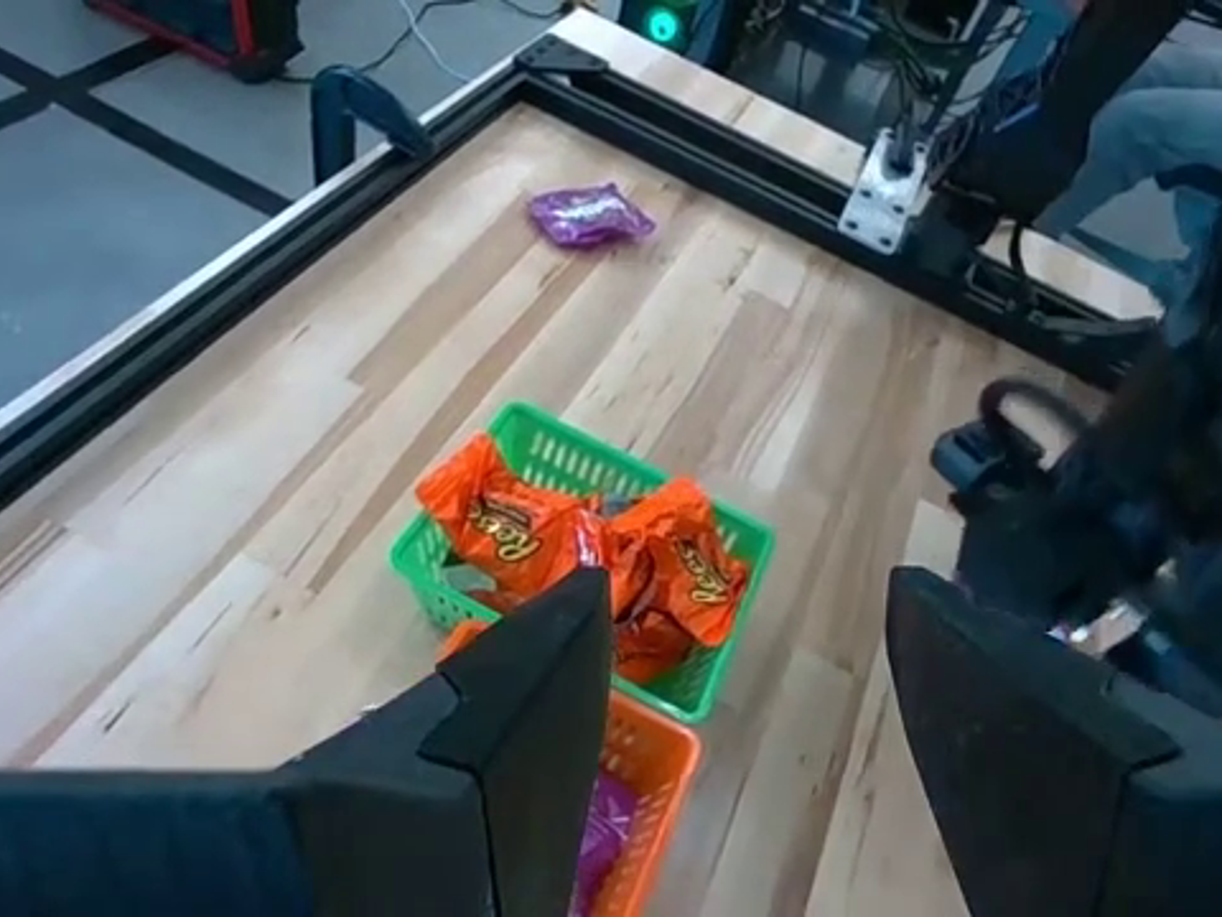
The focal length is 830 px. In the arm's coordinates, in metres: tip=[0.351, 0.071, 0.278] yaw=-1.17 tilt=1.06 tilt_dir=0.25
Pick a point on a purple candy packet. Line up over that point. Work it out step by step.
Purple candy packet: at (614, 801)
Going straight down, the gripper lands: below the picture
Gap right in the picture: about 0.027 m
Gap up in the picture: about 0.060 m
Picture right, in the arm's axes = (cos(yaw), sin(yaw)) = (cos(-1.17), sin(-1.17)) = (0.390, -0.921)
Picture up, in the arm's axes = (-sin(yaw), cos(yaw)) = (0.921, 0.390)
Move = gap right * picture right + gap up * picture up = 0.027 * (0.390, -0.921) + 0.060 * (0.921, 0.390) = (0.066, -0.001) m
New position = tip + move = (0.351, 0.071) + (0.066, -0.001) = (0.417, 0.070) m
Distance to move = sqrt(0.066^2 + (-0.001)^2) = 0.066 m
Lined up before moving (within 0.02 m)? 0.066 >= 0.02, so no
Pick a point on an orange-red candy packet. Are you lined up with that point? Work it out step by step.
Orange-red candy packet: at (523, 531)
Going straight down, the gripper lands: below the picture
Gap right in the picture: about -0.029 m
Gap up in the picture: about 0.161 m
Picture right, in the arm's axes = (cos(yaw), sin(yaw)) = (cos(-1.17), sin(-1.17)) = (0.390, -0.921)
Picture up, in the arm's axes = (-sin(yaw), cos(yaw)) = (0.921, 0.390)
Move = gap right * picture right + gap up * picture up = -0.029 * (0.390, -0.921) + 0.161 * (0.921, 0.390) = (0.137, 0.089) m
New position = tip + move = (0.351, 0.071) + (0.137, 0.089) = (0.488, 0.160) m
Distance to move = sqrt(0.137^2 + 0.089^2) = 0.163 m
Lined up (within 0.02 m)? 0.163 >= 0.02, so no
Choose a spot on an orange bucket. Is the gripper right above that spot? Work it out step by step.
Orange bucket: at (647, 747)
Going straight down, the gripper lands: below the picture
Gap right in the picture: about 0.036 m
Gap up in the picture: about 0.076 m
Picture right, in the arm's axes = (cos(yaw), sin(yaw)) = (cos(-1.17), sin(-1.17)) = (0.390, -0.921)
Picture up, in the arm's axes = (-sin(yaw), cos(yaw)) = (0.921, 0.390)
Move = gap right * picture right + gap up * picture up = 0.036 * (0.390, -0.921) + 0.076 * (0.921, 0.390) = (0.084, -0.004) m
New position = tip + move = (0.351, 0.071) + (0.084, -0.004) = (0.435, 0.067) m
Distance to move = sqrt(0.084^2 + (-0.004)^2) = 0.084 m
Lined up (within 0.02 m)? 0.084 >= 0.02, so no
